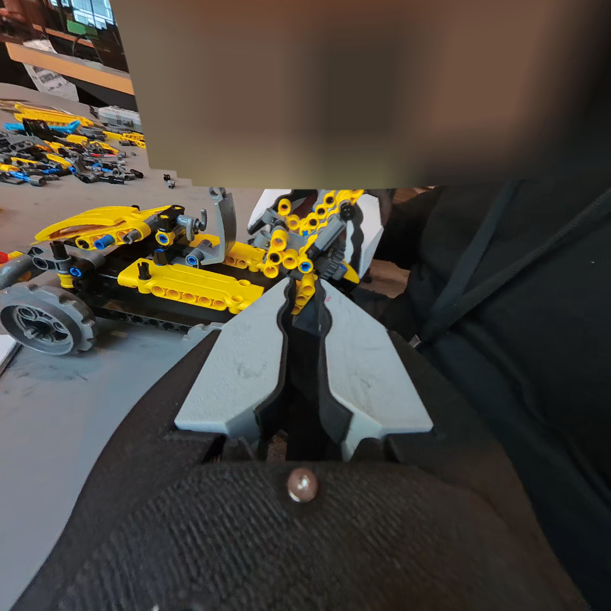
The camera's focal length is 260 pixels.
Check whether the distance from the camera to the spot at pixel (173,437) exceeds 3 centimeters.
Yes
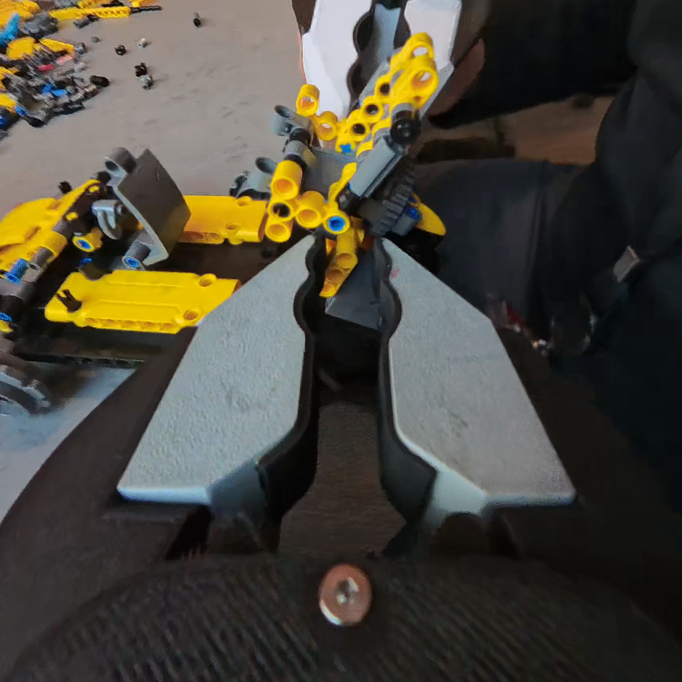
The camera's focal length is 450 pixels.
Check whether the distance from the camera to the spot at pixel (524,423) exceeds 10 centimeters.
No
